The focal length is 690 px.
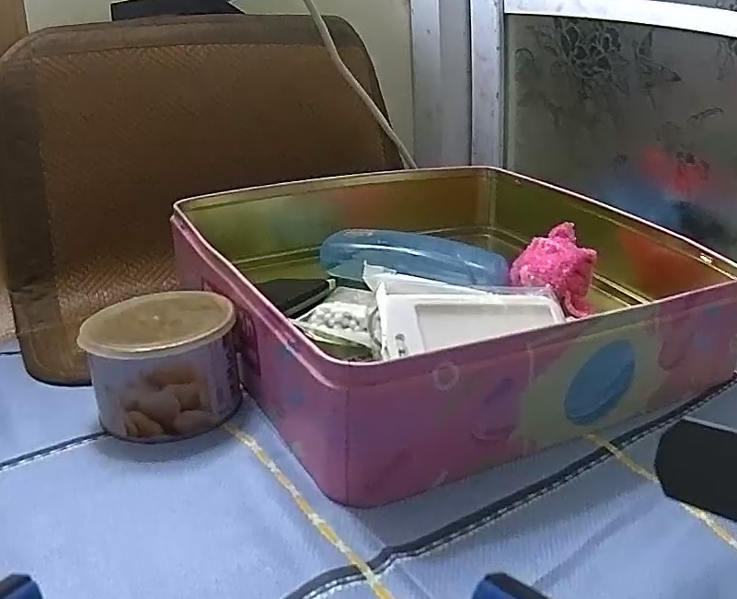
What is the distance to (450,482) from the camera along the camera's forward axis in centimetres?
28.9

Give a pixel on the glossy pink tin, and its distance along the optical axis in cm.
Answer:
(480, 423), 28.4 cm

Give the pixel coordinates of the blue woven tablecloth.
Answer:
(156,525)

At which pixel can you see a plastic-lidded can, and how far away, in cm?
(156, 368), 30.6 cm

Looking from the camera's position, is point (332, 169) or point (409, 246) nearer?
point (409, 246)

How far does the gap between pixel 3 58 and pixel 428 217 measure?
1.216 ft

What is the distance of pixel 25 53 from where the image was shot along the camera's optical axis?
44.7 centimetres

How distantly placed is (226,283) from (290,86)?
0.889ft

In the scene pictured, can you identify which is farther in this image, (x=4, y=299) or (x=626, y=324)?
(x=4, y=299)

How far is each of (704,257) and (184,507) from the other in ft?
1.147

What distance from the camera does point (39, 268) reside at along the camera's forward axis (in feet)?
1.578

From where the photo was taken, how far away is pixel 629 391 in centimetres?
32.8

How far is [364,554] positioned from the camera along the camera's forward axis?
0.810 feet

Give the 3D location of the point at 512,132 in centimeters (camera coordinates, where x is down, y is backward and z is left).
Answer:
(-17.8, -69.8, -15.4)

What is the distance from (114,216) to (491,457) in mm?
352

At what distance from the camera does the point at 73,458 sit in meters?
0.305

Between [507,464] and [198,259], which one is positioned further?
[198,259]

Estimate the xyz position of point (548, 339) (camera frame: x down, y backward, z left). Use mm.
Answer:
(15, -287, -78)

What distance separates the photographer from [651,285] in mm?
456

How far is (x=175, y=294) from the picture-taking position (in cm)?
36.7
